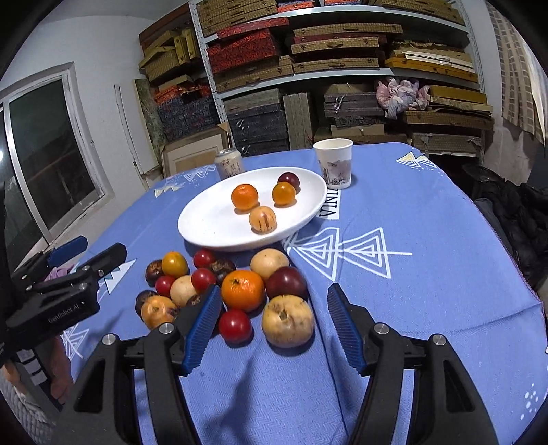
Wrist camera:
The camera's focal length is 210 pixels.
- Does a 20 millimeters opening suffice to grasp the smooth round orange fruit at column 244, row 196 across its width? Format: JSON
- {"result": false}
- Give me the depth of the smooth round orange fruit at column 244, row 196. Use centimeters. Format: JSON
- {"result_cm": 34.3}
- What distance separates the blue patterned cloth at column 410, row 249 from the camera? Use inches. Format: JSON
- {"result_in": 8.6}
